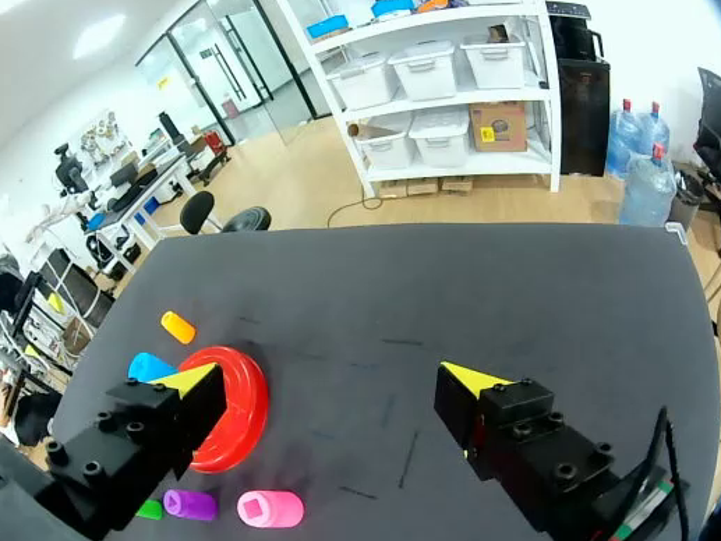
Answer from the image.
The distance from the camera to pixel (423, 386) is 0.259 metres.
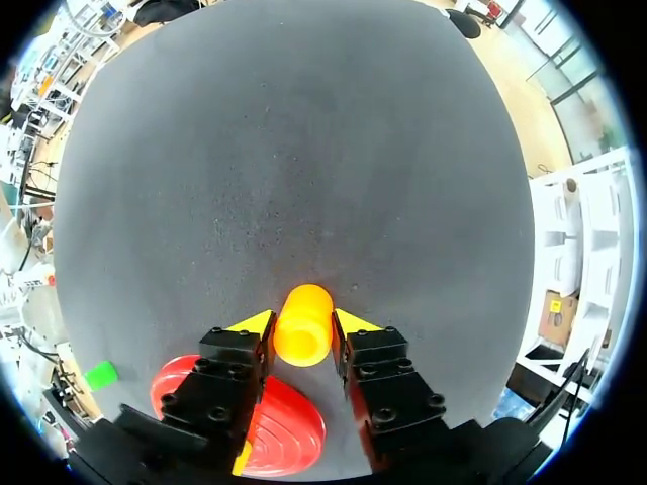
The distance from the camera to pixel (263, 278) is 0.133 metres.
